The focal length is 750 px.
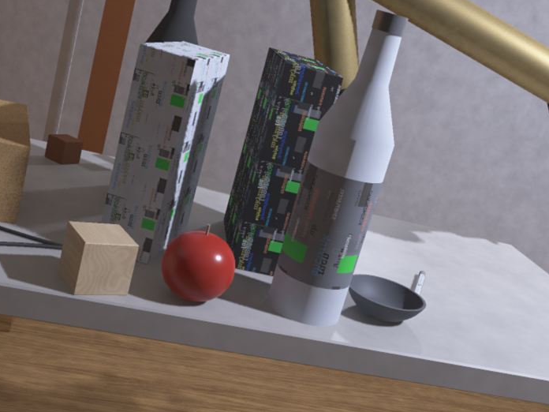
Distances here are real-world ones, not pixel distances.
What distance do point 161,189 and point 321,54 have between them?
36.0cm

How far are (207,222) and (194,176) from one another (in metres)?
0.10

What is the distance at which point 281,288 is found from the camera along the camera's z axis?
2.388 feet

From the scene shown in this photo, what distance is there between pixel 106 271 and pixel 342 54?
48.1 centimetres

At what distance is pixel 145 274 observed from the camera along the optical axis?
0.73 m

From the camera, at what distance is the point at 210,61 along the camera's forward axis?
765 millimetres

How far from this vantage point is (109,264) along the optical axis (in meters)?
0.66

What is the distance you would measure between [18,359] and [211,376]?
595 mm

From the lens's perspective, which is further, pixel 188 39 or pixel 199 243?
pixel 188 39

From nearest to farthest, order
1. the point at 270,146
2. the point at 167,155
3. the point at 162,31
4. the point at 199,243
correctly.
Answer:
the point at 199,243 → the point at 167,155 → the point at 270,146 → the point at 162,31

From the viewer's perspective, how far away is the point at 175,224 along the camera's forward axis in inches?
33.00

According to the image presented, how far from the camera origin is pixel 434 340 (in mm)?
772

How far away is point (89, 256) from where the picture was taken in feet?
2.11

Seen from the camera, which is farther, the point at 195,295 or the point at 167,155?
the point at 167,155

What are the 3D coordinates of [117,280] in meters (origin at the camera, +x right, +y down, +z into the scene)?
(-0.140, 0.066, 0.666)

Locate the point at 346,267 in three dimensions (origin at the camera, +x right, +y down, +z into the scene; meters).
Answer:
(0.070, 0.059, 0.717)

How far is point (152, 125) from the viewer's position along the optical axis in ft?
2.38
